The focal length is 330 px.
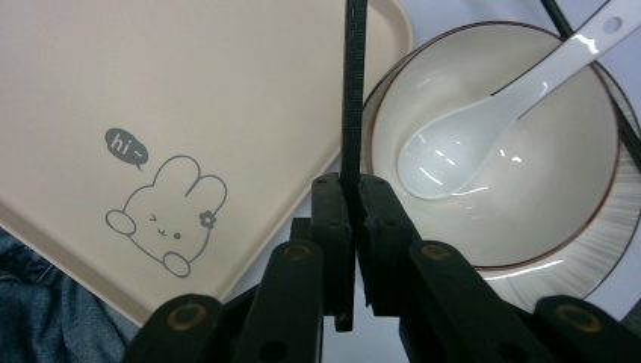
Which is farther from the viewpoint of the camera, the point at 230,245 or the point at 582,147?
the point at 230,245

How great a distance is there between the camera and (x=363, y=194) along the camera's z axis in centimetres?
9.4

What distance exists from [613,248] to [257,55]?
0.25 metres

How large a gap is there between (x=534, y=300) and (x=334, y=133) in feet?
0.54

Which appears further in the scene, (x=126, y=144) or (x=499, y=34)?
(x=126, y=144)

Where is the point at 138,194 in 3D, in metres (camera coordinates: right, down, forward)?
(-0.122, 0.009, 0.219)

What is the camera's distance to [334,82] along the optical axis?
0.21 m

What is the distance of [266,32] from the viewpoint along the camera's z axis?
213 millimetres

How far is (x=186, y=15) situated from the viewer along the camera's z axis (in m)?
0.21

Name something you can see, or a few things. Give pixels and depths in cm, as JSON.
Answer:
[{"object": "spoon", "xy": [484, 114], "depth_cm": 17.2}]

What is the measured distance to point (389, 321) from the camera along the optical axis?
0.23m

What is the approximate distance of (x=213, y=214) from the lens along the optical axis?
219 mm

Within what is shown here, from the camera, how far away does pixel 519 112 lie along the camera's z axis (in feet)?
0.54

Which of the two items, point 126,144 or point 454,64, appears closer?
point 454,64

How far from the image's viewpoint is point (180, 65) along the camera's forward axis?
0.21 meters

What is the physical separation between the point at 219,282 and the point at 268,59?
0.497ft

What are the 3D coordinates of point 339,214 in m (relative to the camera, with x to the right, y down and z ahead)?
(0.005, 0.008, 0.082)

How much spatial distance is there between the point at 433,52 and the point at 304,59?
9.0cm
